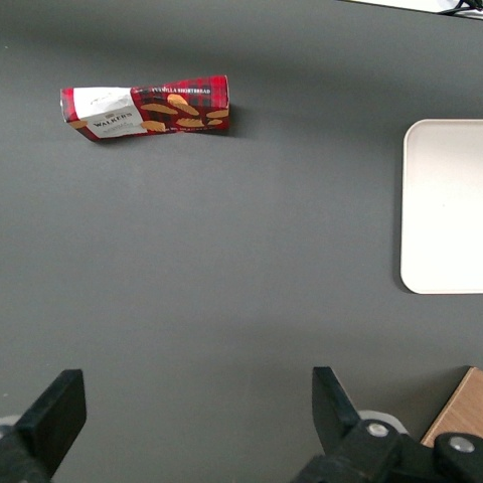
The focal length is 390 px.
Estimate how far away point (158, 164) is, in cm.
59.5
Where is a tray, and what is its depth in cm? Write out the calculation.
Location: (473, 207)
Opposite edges: (471, 120), (471, 293)
Span in the image = 293 − 120 = 173 px
True span ≈ 26.7 cm
Distance = focal length × true span ÷ span in the image = 390 × 26.7 ÷ 173 = 60.2 cm
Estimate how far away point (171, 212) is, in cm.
60.0
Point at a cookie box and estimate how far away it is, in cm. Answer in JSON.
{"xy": [146, 108], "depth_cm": 51.3}
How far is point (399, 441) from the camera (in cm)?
9.9
